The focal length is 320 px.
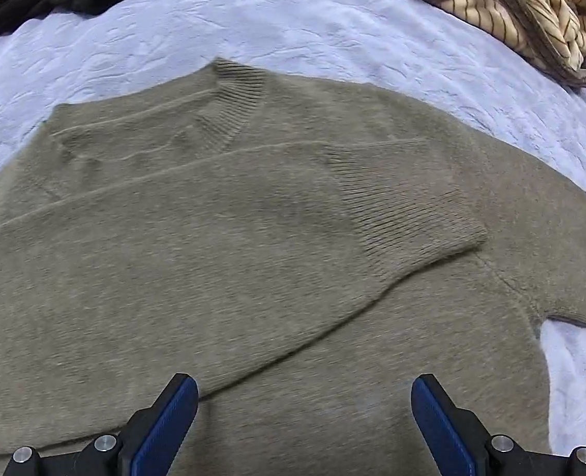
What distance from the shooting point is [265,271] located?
15.1cm

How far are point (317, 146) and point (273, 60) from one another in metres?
0.101

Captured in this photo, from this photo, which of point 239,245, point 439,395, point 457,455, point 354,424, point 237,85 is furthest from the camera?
point 237,85

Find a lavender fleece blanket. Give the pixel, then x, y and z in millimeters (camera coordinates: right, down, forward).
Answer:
(352, 32), at (53, -199, 256)

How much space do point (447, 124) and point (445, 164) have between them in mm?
43

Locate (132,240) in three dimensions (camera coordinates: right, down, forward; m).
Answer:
(-0.083, -0.001, 0.151)

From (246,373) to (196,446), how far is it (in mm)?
42

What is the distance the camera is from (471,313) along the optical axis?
0.155m

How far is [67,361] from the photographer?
0.409 feet

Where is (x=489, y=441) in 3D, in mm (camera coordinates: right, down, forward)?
(55, 53, 62)

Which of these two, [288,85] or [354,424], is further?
[288,85]

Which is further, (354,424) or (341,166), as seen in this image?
(341,166)

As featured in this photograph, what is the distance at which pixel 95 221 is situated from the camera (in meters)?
0.154

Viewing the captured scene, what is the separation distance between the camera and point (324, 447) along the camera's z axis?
0.121 metres

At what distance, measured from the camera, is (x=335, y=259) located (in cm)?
15.9

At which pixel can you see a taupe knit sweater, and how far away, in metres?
(223,275), 0.147 metres

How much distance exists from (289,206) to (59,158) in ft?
0.515

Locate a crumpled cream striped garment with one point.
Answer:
(532, 1)

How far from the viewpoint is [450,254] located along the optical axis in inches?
6.64

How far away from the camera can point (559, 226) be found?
195mm
